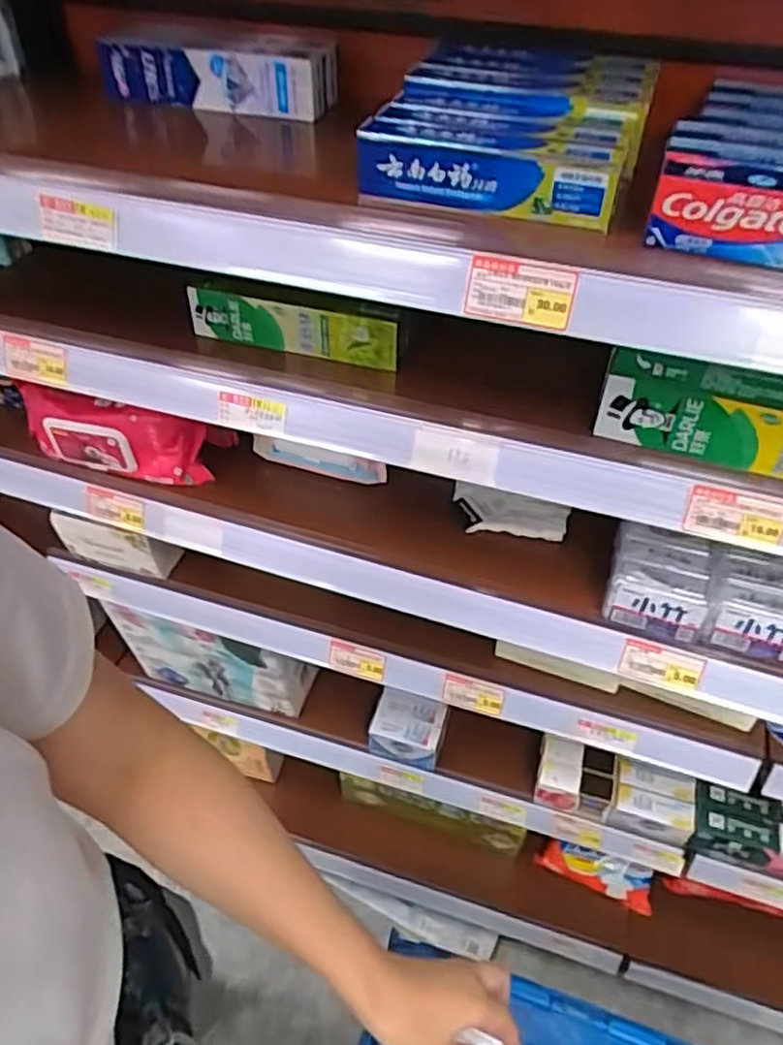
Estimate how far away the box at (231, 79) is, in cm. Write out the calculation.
Edges: (98, 70), (338, 84)
Real span ~ 20.7 cm
Span in pixels = sqrt((338 - 98)**2 + (84 - 70)**2) = 240 px
Focal length ~ 720 px
Distance = focal length * real span / span in pixels = 720 * 20.7 / 240 = 62.1 cm
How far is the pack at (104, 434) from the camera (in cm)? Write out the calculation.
Edges: (19, 383), (212, 480)
Real span ~ 22.4 cm
Span in pixels = sqrt((212 - 19)**2 + (480 - 383)**2) = 216 px
Distance = focal length * real span / span in pixels = 720 * 22.4 / 216 = 74.7 cm
